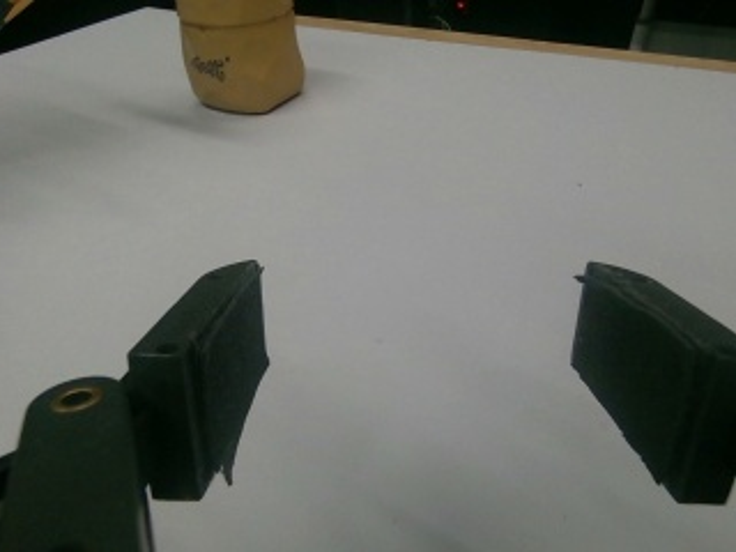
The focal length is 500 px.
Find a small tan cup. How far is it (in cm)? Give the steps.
Position in the image: (240, 47)
Endpoints: (185, 56), (300, 56)
Size in pixels = 300 - 185 = 115 px
Actual size ≈ 7.8 cm
Distance from the camera = focal length * actual size / size in pixels = 500 * 7.8 / 115 = 33.9 cm
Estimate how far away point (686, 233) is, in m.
0.216
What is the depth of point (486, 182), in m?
0.259
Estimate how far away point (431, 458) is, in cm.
14.7
